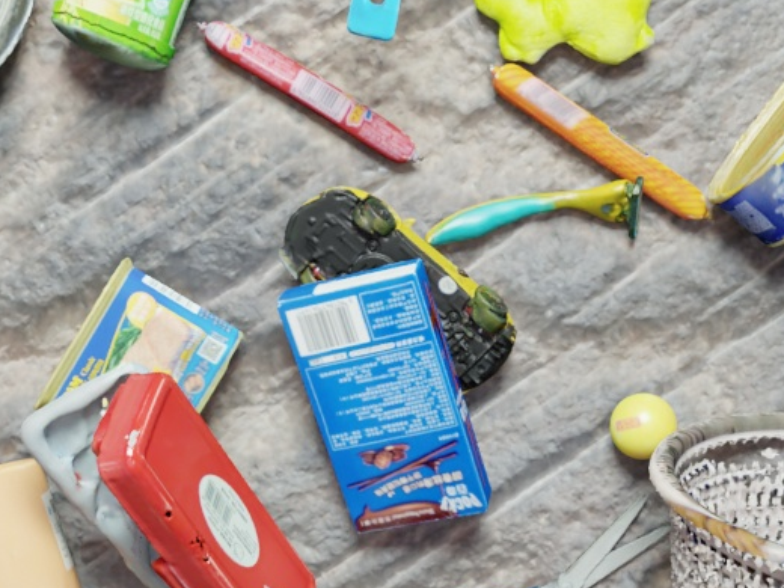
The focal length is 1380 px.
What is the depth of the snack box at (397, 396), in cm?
81.2
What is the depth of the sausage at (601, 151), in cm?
82.7
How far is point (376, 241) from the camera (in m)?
0.796
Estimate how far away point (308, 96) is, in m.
0.804
